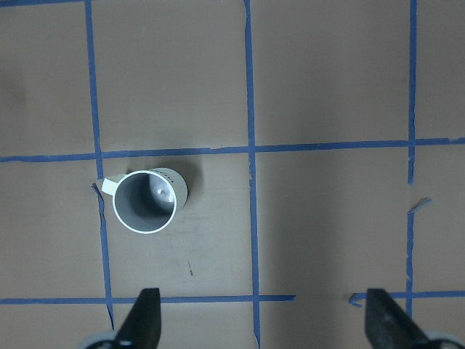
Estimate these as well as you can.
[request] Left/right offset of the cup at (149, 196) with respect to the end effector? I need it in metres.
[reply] 0.150 m left, more or less.
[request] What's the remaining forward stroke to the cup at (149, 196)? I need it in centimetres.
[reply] Roughly 37.3 cm.
